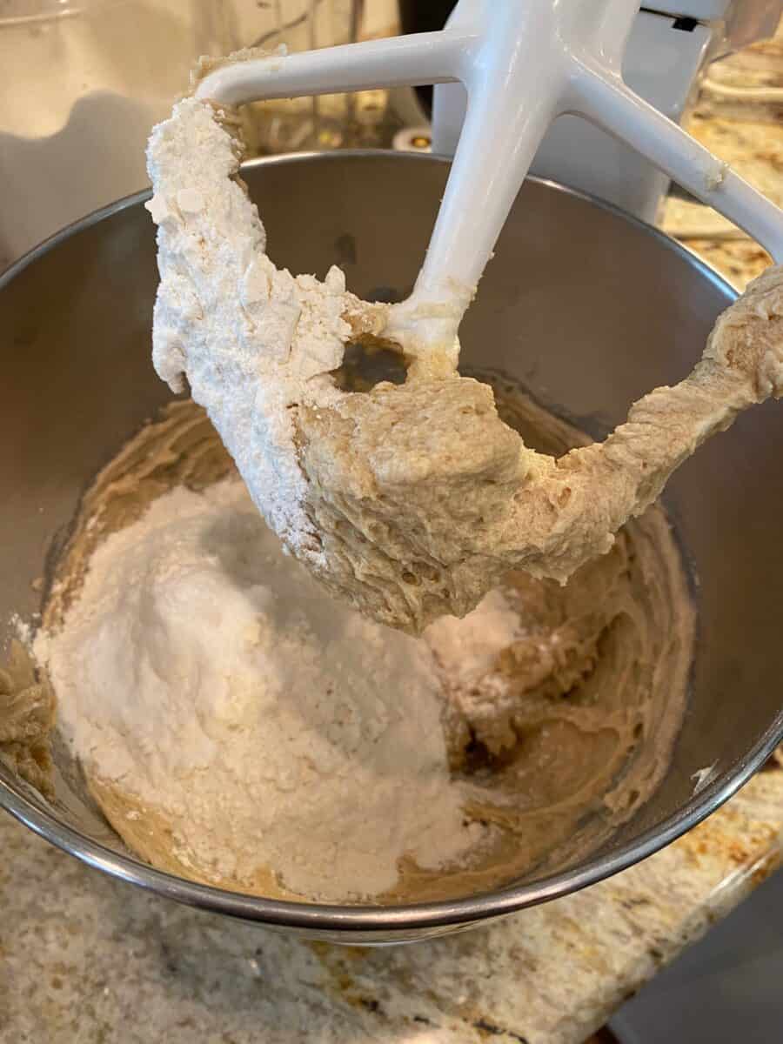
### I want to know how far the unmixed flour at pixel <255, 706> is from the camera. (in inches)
11.8

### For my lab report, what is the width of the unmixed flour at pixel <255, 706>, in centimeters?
10.4

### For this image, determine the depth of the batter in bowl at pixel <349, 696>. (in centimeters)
30.9

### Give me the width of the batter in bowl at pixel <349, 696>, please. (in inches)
6.6

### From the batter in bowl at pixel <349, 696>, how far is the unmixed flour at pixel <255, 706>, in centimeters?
2.6

